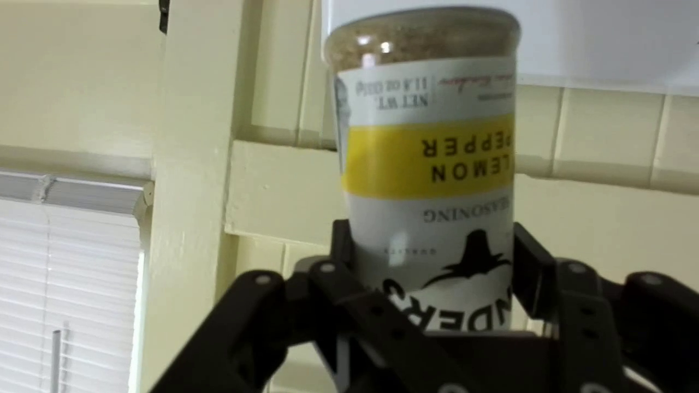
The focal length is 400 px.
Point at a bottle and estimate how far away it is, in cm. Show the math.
Location: (426, 218)
Edges: (339, 165), (514, 170)
Span in the image = √((514 - 339)² + (170 - 165)²) = 175 px
True span ≈ 6.0 cm
Distance = focal length × true span / span in the image = 400 × 6.0 / 175 = 13.7 cm
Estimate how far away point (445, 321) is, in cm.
13.8
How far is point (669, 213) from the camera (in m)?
0.35
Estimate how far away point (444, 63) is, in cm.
12.1
